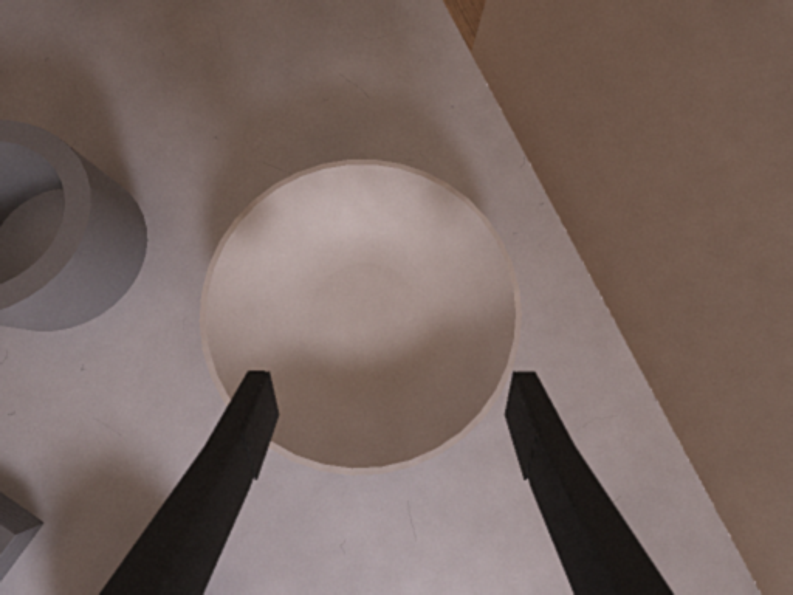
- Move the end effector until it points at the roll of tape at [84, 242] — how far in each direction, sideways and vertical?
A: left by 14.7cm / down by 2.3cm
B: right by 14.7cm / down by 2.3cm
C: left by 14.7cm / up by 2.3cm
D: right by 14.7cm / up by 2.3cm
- C
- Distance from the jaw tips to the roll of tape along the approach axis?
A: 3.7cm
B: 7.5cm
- B
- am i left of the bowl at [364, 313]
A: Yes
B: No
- B
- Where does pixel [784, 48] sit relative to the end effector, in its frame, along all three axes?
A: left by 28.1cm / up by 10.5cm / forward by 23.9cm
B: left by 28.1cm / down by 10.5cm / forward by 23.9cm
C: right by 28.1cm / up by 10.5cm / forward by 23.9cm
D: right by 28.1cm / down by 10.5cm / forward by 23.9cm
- C
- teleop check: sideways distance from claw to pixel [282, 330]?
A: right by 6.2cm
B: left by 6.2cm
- B
